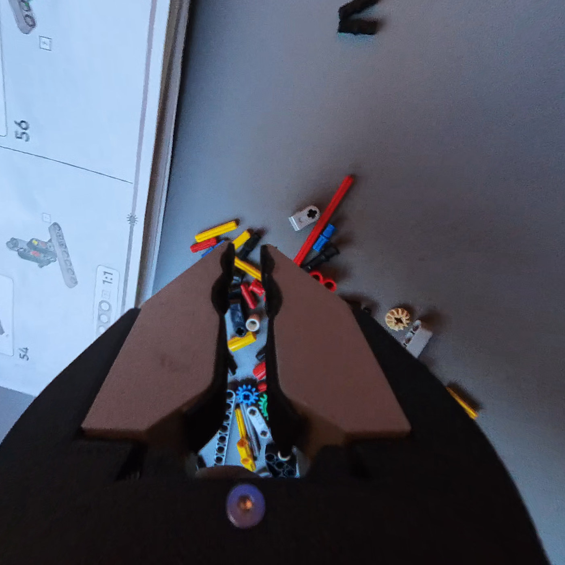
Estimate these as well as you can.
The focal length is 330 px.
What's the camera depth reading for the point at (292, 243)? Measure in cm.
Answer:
17.7 cm.
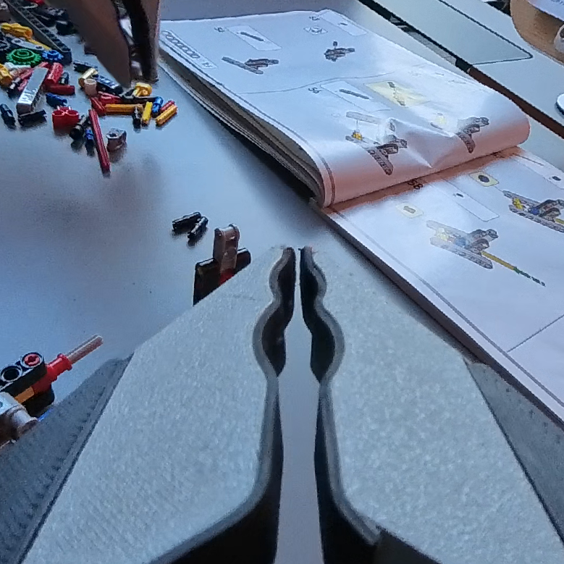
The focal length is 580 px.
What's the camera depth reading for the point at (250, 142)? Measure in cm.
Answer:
38.4 cm.
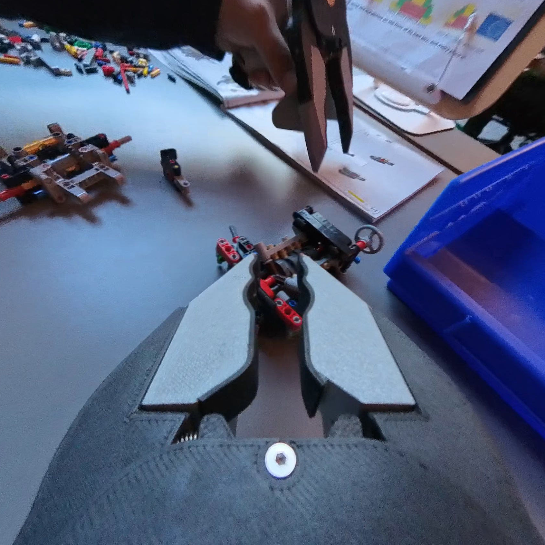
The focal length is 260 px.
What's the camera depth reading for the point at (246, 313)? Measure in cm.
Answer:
9.2 cm.
